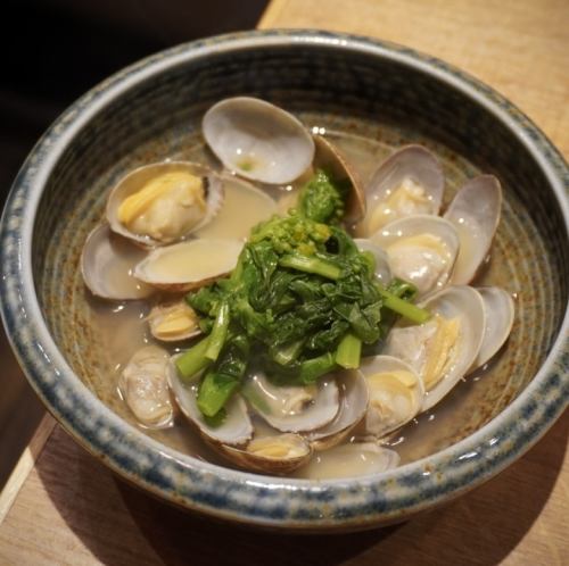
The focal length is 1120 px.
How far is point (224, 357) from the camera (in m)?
0.364
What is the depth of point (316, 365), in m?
0.361
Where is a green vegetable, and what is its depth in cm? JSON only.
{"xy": [293, 302], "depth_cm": 36.1}
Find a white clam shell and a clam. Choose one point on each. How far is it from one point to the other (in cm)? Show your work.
White clam shell: pixel (461, 349), depth: about 37.3 cm
Clam: pixel (240, 433), depth: about 35.1 cm
Difference across the image: about 7.7 cm
Depth difference = 37.3 - 35.1 = 2.2 cm
Total distance = sqrt(difference across the image^2 + depth difference^2) = sqrt(7.7^2 + 2.2^2) = 8.0 cm
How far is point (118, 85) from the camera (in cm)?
39.3
